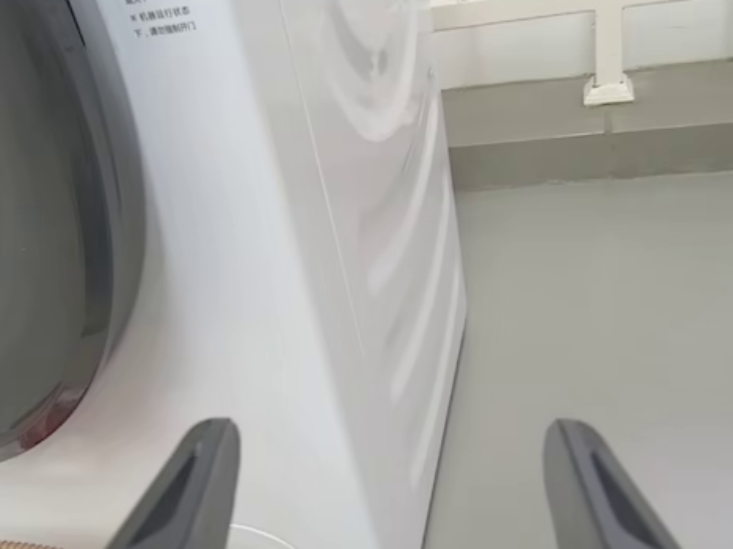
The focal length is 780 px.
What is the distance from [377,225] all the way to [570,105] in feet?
2.705

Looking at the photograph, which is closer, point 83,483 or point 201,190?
point 201,190

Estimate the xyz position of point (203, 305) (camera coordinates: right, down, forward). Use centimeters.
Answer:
(-9.0, 1.7, 42.1)

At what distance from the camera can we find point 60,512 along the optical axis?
0.554 m

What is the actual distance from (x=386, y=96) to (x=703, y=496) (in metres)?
0.425

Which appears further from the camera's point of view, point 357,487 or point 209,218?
point 357,487

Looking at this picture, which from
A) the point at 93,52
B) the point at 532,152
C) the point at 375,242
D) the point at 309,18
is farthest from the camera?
the point at 532,152

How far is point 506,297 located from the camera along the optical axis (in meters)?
0.963

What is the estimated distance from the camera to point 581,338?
86.9 centimetres

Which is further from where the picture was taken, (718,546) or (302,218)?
(718,546)

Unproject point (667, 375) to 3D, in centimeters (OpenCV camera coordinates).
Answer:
(30.9, 10.4, 78.6)

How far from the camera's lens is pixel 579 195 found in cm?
117.5

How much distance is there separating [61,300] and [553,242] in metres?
0.782

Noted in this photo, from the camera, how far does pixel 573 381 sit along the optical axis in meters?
0.804

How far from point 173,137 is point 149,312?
0.355 ft

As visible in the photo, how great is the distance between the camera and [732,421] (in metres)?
0.713

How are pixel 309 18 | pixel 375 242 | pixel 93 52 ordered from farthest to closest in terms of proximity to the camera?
1. pixel 375 242
2. pixel 309 18
3. pixel 93 52

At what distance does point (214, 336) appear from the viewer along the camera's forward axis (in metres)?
0.432

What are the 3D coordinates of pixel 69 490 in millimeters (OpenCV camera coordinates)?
(-215, 155, 539)

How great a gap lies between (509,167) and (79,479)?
2.775 ft

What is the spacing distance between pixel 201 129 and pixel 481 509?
0.453 metres

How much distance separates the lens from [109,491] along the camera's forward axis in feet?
1.734

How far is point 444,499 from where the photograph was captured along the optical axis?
692 millimetres
